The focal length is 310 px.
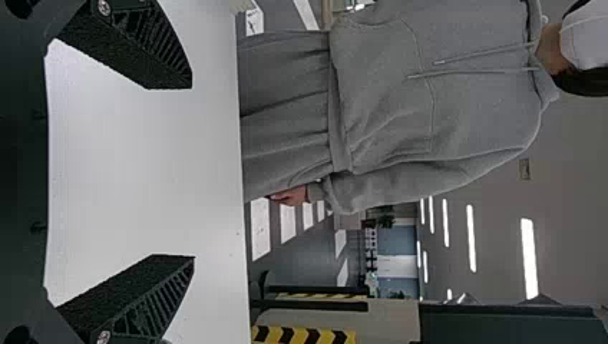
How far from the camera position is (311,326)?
2.32 m

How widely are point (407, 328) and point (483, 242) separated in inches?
145.14

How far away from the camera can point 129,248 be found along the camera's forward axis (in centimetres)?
33.9

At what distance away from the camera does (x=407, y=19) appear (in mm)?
636

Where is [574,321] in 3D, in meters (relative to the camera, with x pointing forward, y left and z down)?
(1.295, -1.110, 0.634)

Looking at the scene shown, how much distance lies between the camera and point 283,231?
10.592ft

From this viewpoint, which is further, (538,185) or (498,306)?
(538,185)

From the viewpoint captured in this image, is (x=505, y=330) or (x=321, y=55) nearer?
(x=321, y=55)

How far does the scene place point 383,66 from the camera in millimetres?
636

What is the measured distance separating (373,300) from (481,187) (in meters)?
3.49

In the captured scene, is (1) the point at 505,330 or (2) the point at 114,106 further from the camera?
(1) the point at 505,330

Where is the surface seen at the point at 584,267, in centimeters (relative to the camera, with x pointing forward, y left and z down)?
(265.1, -236.2, 83.1)

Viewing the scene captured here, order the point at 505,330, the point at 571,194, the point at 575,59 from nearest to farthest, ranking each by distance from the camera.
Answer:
1. the point at 575,59
2. the point at 505,330
3. the point at 571,194

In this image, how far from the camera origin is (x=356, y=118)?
66.1 centimetres

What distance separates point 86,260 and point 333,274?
6344 millimetres

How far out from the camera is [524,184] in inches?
145.05

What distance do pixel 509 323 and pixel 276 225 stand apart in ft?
6.82

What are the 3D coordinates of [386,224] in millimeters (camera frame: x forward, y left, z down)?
(14048, -3495, 2425)

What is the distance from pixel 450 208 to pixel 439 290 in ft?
10.75

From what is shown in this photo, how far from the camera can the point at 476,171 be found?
0.69 metres

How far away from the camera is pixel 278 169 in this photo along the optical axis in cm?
72.3

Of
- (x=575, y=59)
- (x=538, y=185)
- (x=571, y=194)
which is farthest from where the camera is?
(x=538, y=185)

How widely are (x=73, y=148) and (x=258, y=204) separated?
237.6cm
